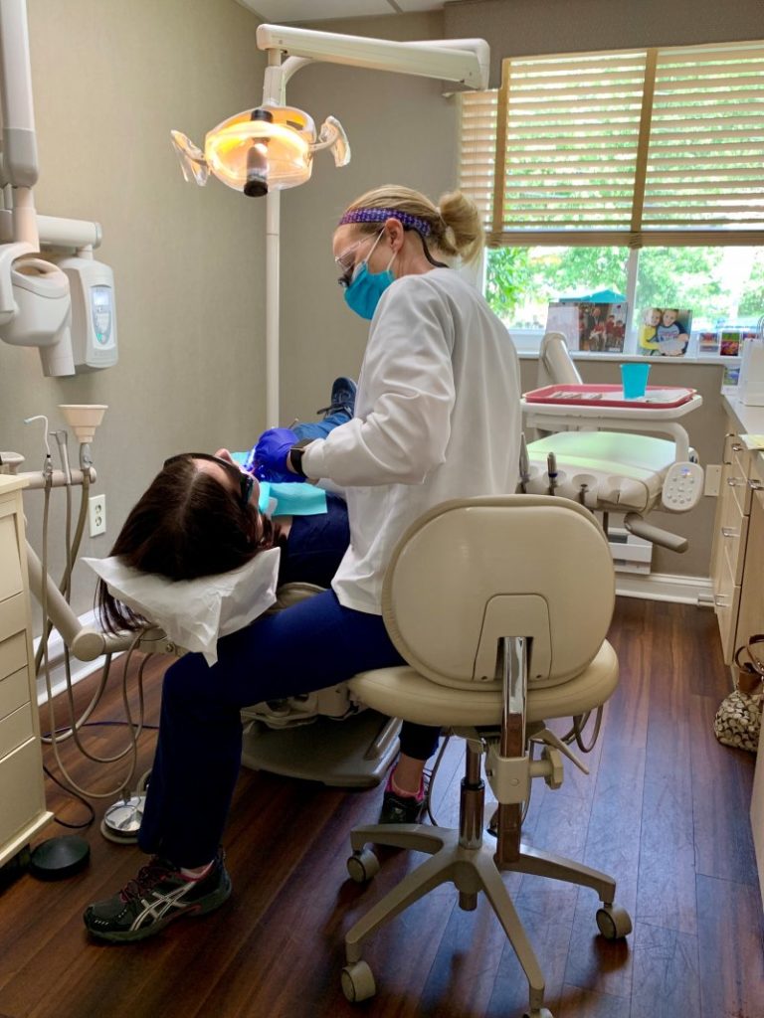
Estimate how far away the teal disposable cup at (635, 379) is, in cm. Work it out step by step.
Endpoints: (635, 362), (635, 399)
Actual span ≈ 8.8 cm
Span in pixels = 399 − 362 = 37 px
Focal length ≈ 810 px
Depth = focal length × actual span / span in pixels = 810 × 8.8 / 37 = 192.6 cm
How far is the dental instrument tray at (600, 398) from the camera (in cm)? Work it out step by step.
Endpoints: (525, 393), (695, 399)
Actual span ≈ 38.8 cm
Span in pixels = √((695 − 525)² + (399 − 393)²) = 170 px
Depth = focal length × actual span / span in pixels = 810 × 38.8 / 170 = 184.9 cm
